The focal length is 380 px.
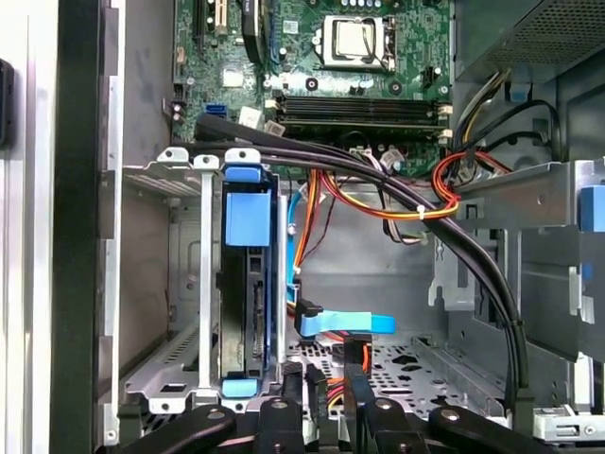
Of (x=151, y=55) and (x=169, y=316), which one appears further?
(x=169, y=316)

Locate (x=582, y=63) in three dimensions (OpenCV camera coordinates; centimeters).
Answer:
(24.2, -14.5, 31.9)

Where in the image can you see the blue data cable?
(344, 323)

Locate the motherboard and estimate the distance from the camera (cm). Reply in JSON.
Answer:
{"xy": [312, 58], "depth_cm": 33.0}

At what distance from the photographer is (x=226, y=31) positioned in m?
0.320

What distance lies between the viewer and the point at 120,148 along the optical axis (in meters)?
0.174

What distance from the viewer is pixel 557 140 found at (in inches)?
13.32

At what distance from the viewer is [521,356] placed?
207mm

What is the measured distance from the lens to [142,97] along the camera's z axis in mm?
264

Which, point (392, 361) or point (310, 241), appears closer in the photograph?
point (392, 361)

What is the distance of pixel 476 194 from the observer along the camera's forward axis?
28.8 centimetres

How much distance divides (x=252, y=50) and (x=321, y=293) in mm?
211

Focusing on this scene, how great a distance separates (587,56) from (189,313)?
0.393 metres

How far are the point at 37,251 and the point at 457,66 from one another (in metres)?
0.416

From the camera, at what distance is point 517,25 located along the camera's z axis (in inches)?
9.95

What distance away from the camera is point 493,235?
0.904 feet

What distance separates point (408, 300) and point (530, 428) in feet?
0.568

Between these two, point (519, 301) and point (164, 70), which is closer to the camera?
point (519, 301)

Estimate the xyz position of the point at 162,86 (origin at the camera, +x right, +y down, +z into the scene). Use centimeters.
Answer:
(-11.4, -11.8, 30.2)

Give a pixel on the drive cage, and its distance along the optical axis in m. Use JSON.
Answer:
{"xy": [184, 285], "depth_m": 0.334}
